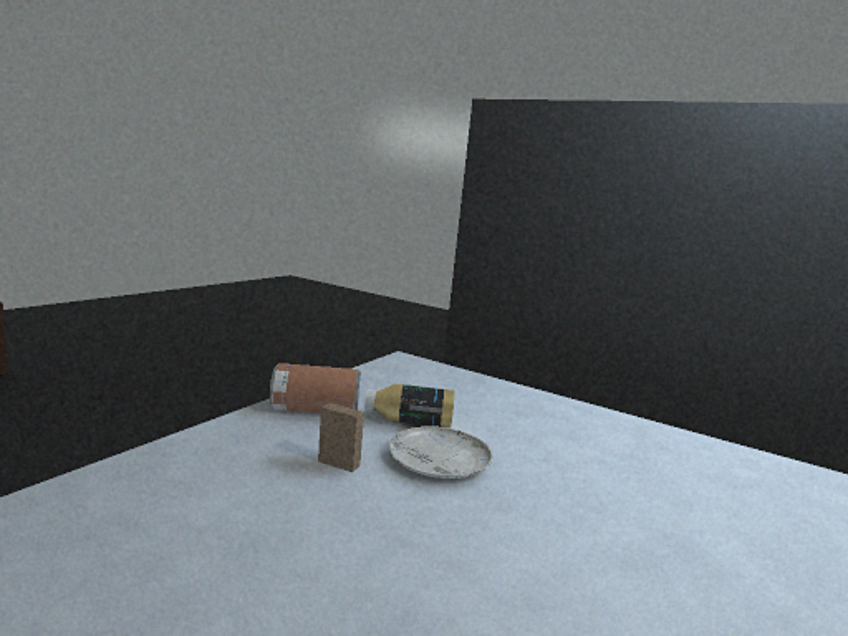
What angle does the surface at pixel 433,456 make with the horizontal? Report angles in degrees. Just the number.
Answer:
0
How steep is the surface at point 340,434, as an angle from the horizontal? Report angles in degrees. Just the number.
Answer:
90
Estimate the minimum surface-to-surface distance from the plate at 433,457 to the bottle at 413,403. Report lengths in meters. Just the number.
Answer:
0.012
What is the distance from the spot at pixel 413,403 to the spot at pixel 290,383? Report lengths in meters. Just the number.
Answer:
0.172
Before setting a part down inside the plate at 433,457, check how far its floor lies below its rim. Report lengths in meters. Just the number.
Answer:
0.012
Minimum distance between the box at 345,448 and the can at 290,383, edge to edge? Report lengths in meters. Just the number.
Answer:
0.101
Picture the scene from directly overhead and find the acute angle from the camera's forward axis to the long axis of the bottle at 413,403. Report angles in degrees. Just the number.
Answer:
88
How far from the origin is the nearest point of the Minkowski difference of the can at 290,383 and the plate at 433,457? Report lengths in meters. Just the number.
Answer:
0.082
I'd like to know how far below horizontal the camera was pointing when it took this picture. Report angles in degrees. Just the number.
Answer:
13
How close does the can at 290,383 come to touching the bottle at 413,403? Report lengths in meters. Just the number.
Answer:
0.010
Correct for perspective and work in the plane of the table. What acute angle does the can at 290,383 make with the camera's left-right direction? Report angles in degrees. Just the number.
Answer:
2
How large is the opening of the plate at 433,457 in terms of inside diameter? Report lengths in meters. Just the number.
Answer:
0.126
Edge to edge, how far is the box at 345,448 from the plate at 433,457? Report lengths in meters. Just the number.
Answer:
0.038
